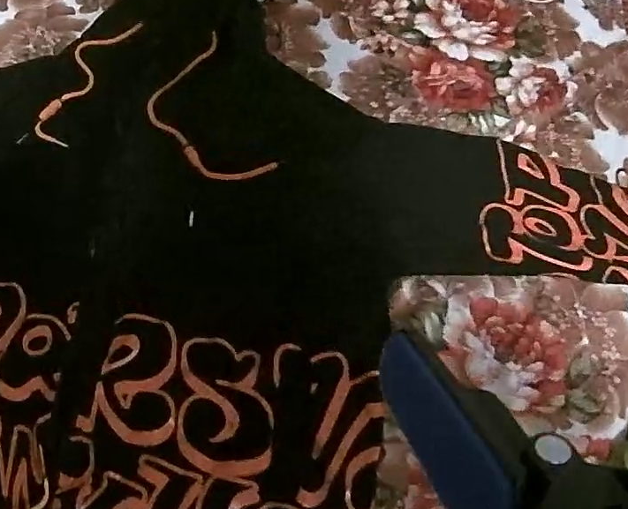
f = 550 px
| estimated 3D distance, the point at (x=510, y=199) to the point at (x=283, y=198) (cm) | 29.3 |
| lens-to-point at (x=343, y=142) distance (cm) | 66.3 |
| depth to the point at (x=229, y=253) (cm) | 59.0 |
